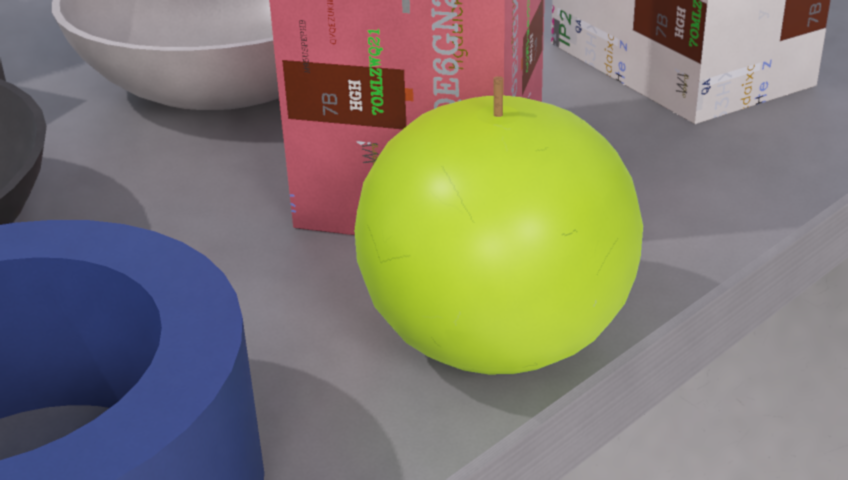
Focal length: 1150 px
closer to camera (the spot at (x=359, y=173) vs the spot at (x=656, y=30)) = The spot at (x=359, y=173)
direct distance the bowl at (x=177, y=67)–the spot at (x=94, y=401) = 15cm
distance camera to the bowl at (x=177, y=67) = 42cm
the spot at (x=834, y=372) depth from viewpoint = 132cm
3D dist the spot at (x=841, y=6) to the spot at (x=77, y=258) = 40cm
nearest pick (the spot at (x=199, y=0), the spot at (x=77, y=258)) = The spot at (x=77, y=258)
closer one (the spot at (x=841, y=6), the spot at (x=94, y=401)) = The spot at (x=94, y=401)
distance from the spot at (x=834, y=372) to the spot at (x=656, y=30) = 98cm
